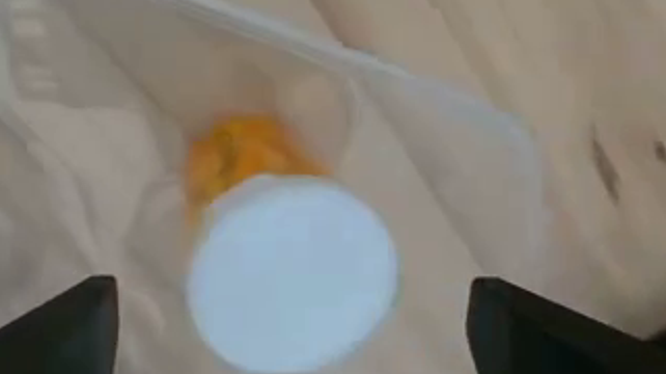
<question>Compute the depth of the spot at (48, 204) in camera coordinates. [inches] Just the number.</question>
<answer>8.0</answer>
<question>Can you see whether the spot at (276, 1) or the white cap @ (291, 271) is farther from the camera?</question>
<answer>spot at (276, 1)</answer>
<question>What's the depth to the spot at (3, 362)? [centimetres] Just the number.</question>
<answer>6.9</answer>
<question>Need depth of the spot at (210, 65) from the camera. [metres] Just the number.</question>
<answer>0.202</answer>
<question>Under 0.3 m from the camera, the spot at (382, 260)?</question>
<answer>yes</answer>
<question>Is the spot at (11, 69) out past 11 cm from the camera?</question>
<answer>yes</answer>
